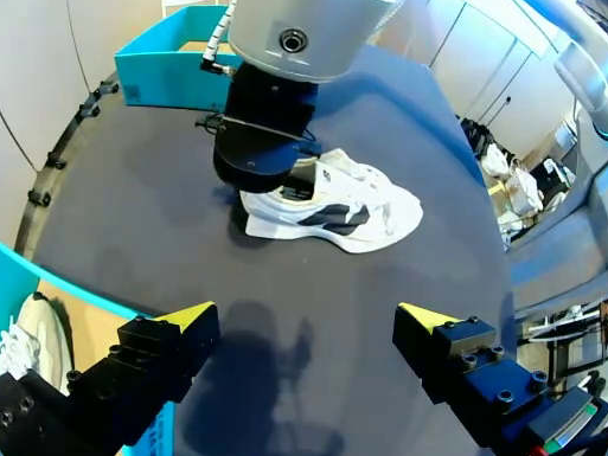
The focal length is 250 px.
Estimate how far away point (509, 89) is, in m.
1.643
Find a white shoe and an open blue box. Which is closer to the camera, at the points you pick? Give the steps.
White shoe: at (347, 210), depth ≈ 31.9 cm
Open blue box: at (171, 82), depth ≈ 39.5 cm
Compare the depths: 31.9 < 39.5
Closer: white shoe
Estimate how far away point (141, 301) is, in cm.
27.0
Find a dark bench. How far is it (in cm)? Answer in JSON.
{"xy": [123, 194], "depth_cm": 33.7}
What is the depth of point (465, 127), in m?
2.025
